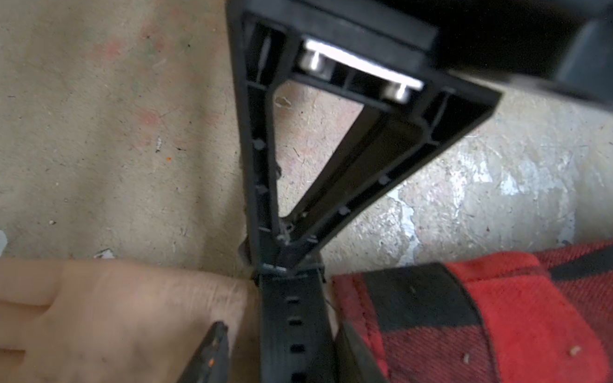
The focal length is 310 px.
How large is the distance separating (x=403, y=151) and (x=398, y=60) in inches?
0.99

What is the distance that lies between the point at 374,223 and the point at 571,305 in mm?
79

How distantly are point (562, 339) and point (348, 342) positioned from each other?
64mm

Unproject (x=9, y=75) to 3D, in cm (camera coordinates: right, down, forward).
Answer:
(-16.8, -6.2, 16.0)

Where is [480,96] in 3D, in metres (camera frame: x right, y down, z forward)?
(0.039, -0.020, 0.072)

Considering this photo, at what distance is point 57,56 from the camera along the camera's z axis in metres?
0.164

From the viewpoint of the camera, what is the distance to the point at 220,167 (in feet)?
0.541

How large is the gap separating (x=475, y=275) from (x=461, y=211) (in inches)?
2.65

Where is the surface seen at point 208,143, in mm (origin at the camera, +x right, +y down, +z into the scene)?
(-54, -25, 166)

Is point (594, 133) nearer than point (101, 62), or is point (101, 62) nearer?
point (101, 62)

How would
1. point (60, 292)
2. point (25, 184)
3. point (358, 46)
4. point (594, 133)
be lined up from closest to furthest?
point (358, 46)
point (60, 292)
point (25, 184)
point (594, 133)

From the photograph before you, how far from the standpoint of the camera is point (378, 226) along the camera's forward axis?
16.9cm

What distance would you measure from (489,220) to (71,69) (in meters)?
0.243

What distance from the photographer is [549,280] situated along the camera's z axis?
113 millimetres

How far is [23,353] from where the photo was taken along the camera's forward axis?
0.114m

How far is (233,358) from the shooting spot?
0.099 metres

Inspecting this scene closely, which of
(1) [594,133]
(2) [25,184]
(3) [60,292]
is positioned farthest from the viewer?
(1) [594,133]

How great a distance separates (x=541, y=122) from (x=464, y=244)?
8.1cm

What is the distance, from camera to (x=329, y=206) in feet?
0.314

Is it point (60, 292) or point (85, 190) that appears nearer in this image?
point (60, 292)

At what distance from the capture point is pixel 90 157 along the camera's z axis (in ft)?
0.523

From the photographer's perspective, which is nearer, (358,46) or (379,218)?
(358,46)

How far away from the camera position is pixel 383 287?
11.1 centimetres
